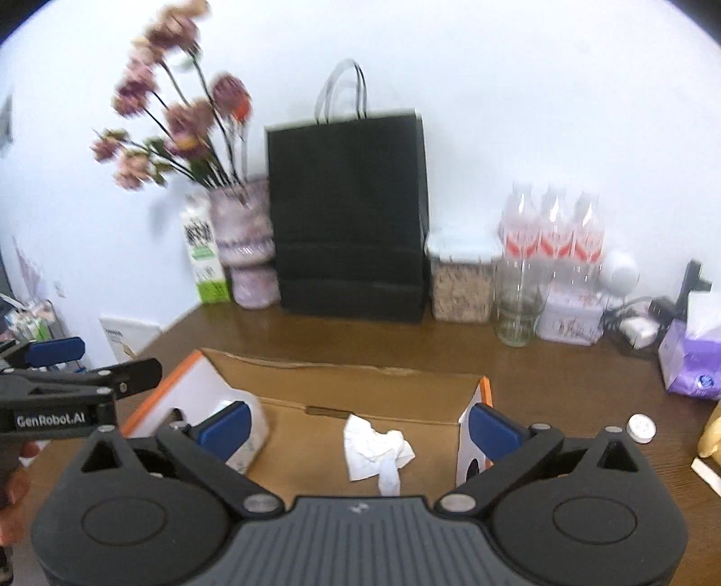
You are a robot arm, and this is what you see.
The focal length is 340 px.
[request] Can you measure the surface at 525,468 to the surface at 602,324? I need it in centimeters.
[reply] The vector from the surface at 525,468 to the surface at 602,324 has a length of 51.7 centimeters.
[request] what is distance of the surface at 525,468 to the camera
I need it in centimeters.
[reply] Looking through the camera, the surface at 525,468 is about 6.7 centimeters away.
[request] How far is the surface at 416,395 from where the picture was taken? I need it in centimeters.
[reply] From where the picture was taken, the surface at 416,395 is about 33.6 centimeters away.
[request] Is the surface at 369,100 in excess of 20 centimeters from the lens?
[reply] Yes.
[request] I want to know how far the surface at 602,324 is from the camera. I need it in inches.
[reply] Measured from the camera, the surface at 602,324 is 17.4 inches away.
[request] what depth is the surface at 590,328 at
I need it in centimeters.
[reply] Looking through the camera, the surface at 590,328 is about 43.5 centimeters away.
